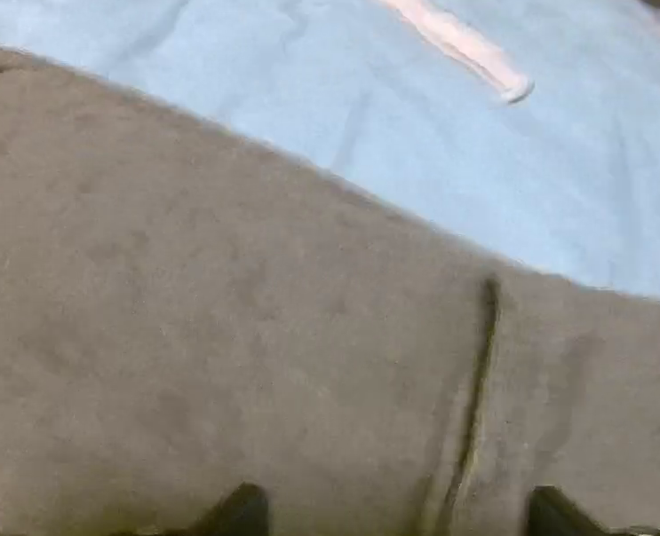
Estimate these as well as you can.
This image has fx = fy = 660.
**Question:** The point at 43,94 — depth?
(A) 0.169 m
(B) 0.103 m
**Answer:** A

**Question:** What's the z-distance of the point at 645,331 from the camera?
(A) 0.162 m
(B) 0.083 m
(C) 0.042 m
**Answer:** A

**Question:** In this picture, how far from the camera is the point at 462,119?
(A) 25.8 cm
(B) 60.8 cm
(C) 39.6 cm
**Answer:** A

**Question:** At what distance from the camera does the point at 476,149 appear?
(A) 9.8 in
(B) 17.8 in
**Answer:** A

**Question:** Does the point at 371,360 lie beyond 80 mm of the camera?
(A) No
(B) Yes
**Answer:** B

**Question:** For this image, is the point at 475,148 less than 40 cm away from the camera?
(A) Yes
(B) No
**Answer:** A

